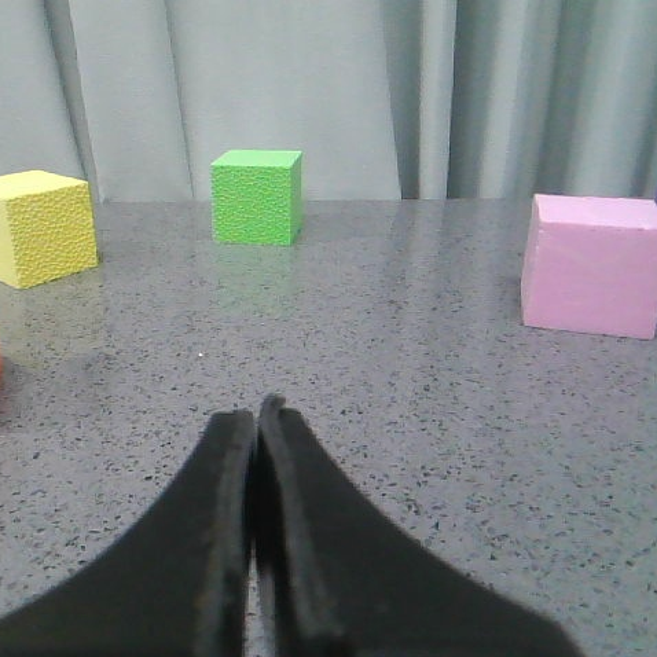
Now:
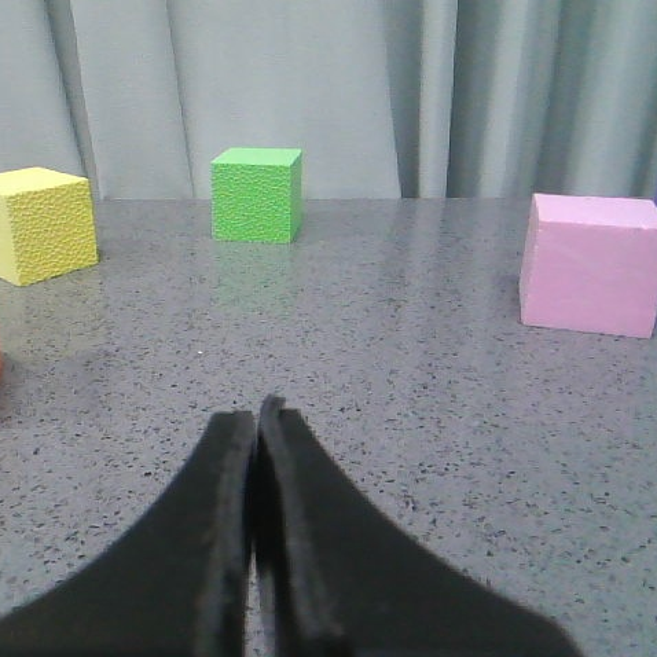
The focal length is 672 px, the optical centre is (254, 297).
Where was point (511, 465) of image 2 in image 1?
[514, 468]
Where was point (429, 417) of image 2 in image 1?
[431, 419]
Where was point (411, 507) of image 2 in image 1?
[414, 511]
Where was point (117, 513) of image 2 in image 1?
[118, 518]
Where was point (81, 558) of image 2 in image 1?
[82, 563]
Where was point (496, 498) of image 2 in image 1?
[499, 501]
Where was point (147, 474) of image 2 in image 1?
[148, 478]
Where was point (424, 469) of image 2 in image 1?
[426, 472]
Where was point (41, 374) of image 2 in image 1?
[41, 377]
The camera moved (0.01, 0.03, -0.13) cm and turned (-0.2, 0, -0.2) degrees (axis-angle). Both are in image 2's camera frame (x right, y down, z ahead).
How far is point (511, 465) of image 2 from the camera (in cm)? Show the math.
In image 1: (514, 468)
Lens distortion: small
With the camera's turn undone = (514, 468) rotated by (0.2, 0, 0.2) degrees = (513, 466)
Disparity in x = 513 − 511 = 2 px, too small to triangulate
Depth ≈ 25.8 cm
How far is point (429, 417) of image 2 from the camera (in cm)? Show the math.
In image 1: (431, 419)
Lens distortion: small
With the camera's turn undone = (431, 419) rotated by (0.2, 0, 0.2) degrees = (430, 417)
Disparity in x = 430 − 429 = 1 px, too small to triangulate
Depth ≈ 28.8 cm
